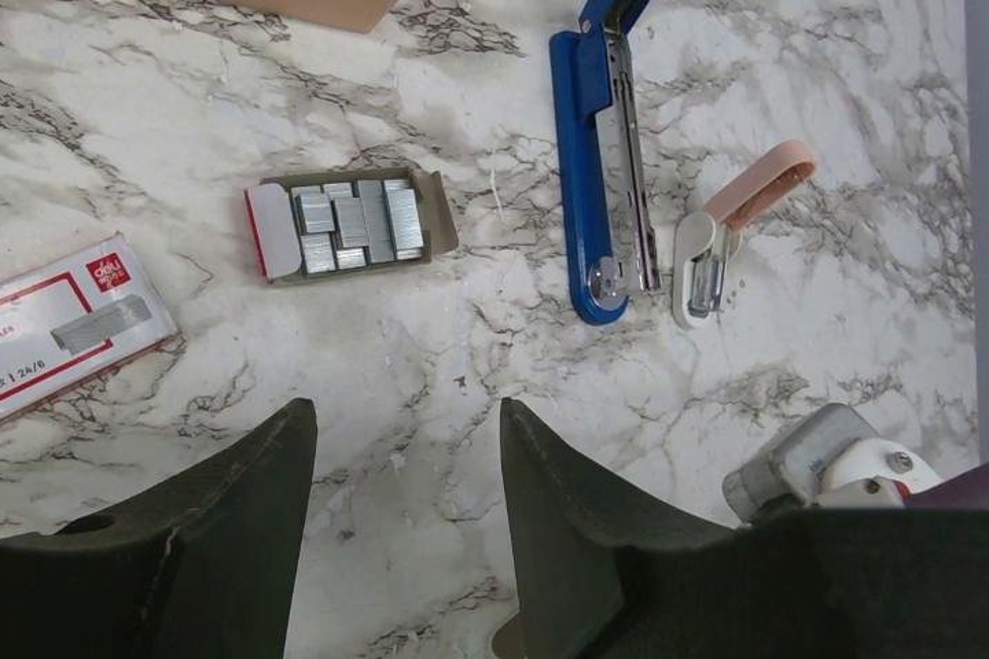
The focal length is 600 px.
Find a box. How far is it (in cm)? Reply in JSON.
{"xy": [3, 349], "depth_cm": 17.6}
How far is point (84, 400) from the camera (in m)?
0.199
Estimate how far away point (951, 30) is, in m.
0.568
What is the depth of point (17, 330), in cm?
17.8
